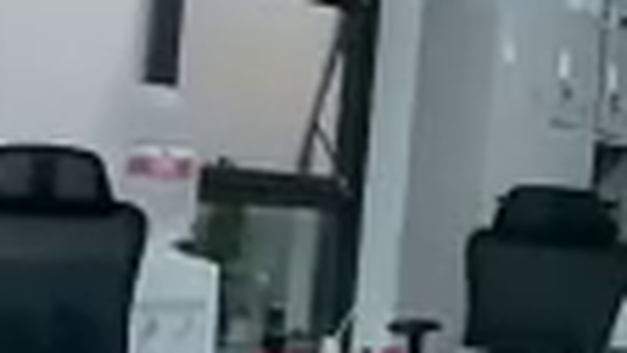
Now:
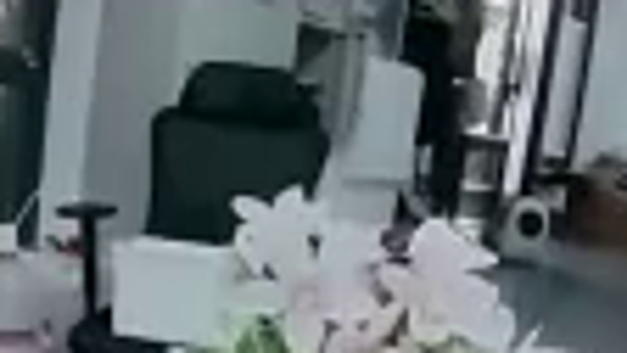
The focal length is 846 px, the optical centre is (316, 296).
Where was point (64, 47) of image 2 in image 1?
[376, 175]
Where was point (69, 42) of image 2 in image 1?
[381, 169]
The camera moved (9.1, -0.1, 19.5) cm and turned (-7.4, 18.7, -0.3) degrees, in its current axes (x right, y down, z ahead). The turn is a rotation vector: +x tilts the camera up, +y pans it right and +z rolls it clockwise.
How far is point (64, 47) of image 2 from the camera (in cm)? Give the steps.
Match in image 1: (376, 175)
Lens distortion: too large to triangulate
Depth by eye ≈ 298.7 cm
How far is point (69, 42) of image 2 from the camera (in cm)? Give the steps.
Match in image 1: (381, 169)
Lens distortion: too large to triangulate
Depth by eye ≈ 297.5 cm
